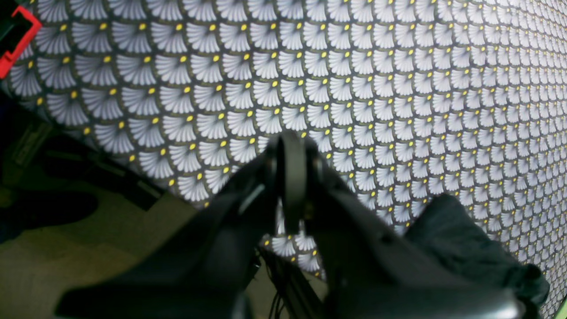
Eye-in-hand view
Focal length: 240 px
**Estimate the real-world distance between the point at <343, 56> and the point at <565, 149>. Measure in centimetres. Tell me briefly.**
Best guess: 44cm.

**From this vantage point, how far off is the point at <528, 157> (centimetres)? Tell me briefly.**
About 36cm.

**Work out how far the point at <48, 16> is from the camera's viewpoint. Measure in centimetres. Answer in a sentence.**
It's 18cm away.

